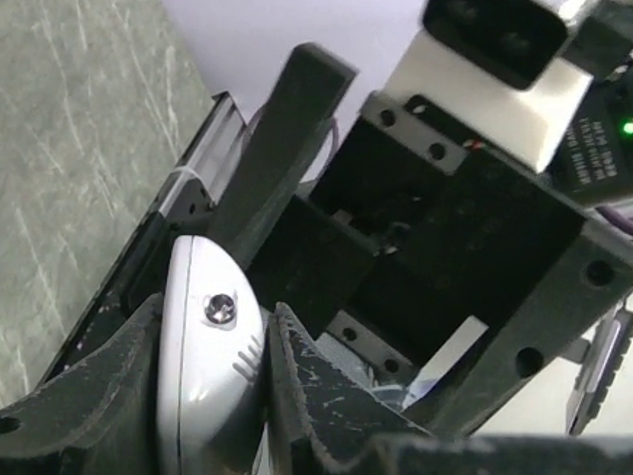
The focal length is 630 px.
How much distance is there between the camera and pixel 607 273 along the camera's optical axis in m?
0.19

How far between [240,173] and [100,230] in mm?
313

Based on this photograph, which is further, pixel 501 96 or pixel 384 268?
pixel 384 268

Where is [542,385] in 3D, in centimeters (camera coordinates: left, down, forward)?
(-34.4, 22.8, 100.1)

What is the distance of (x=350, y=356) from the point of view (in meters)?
0.24

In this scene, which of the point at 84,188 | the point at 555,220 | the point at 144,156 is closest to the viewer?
the point at 555,220

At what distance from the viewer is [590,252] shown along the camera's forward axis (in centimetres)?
18.8

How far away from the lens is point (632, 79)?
0.815 feet

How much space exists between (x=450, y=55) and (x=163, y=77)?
1.589ft

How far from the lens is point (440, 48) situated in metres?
0.21

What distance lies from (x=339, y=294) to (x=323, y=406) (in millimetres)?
145

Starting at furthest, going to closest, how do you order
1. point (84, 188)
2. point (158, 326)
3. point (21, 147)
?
point (84, 188), point (21, 147), point (158, 326)

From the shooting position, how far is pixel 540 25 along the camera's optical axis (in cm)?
17.8

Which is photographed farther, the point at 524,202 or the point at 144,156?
the point at 144,156

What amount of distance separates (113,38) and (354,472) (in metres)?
0.59

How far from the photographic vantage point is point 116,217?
0.50 m

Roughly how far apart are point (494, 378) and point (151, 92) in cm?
50.3

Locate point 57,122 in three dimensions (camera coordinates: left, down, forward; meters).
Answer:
(0.197, -0.087, 0.457)

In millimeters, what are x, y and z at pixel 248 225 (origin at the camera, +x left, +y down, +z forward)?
(21, -4, 194)

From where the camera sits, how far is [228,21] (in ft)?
2.34

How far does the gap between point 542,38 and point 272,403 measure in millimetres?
130

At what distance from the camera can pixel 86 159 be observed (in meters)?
0.48

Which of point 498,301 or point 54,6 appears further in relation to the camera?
point 54,6
